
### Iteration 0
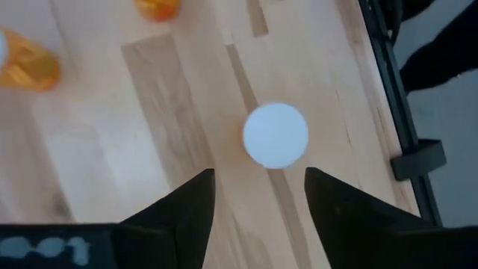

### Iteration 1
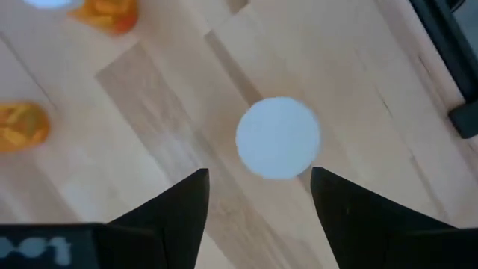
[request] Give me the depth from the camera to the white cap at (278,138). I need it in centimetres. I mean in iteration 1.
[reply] Around 13.1 centimeters.
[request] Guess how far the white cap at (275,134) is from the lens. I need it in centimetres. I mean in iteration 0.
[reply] Around 16.7 centimeters.
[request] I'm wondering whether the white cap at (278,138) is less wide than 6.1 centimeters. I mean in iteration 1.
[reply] Yes.
